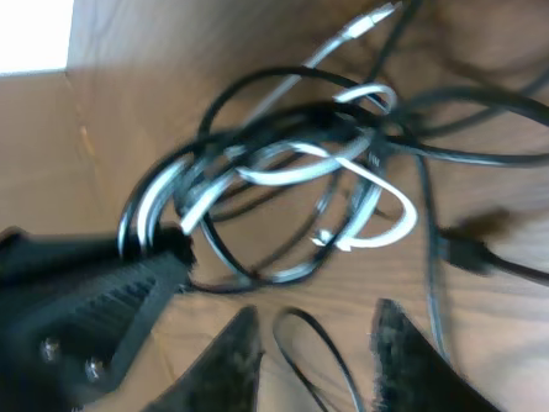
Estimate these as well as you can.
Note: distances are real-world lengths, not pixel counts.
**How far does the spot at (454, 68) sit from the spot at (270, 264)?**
9.7 in

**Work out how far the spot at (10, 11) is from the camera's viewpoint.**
25.9 in

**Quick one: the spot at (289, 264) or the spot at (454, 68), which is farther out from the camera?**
The spot at (289, 264)

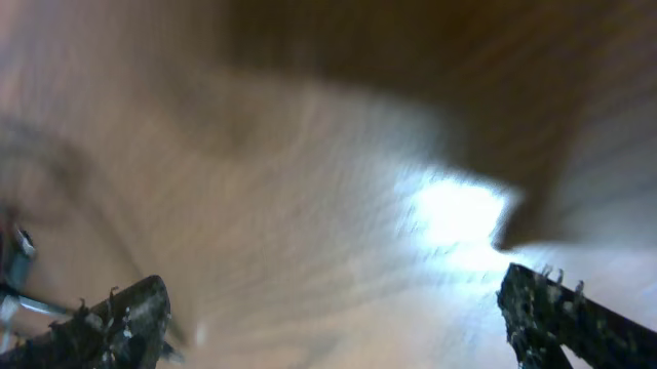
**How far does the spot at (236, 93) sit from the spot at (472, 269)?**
3.9 in

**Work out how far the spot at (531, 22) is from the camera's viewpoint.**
3.0 in

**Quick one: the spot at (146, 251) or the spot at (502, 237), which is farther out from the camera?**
The spot at (146, 251)

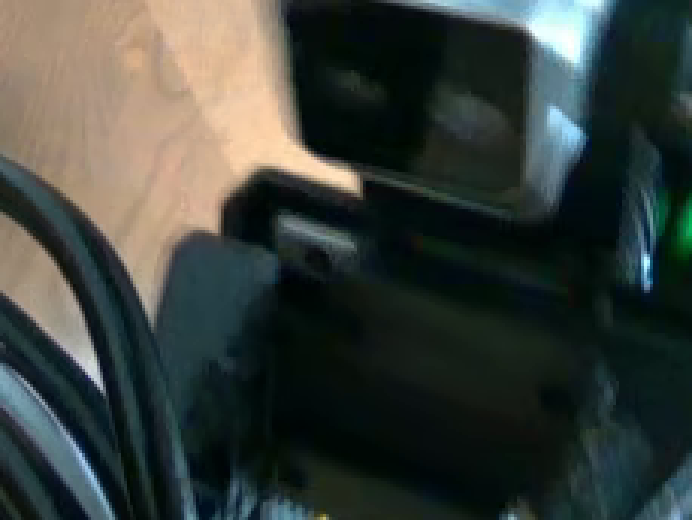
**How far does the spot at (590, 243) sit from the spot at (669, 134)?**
0.8 in

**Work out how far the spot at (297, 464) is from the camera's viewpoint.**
7.4 in

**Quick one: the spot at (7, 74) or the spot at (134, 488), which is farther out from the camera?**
The spot at (7, 74)

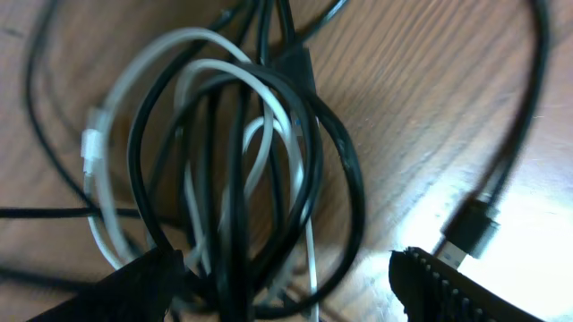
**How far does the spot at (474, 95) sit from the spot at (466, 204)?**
1.9 in

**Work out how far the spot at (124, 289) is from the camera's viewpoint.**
2.8 in

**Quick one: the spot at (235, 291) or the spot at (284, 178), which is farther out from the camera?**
The spot at (284, 178)

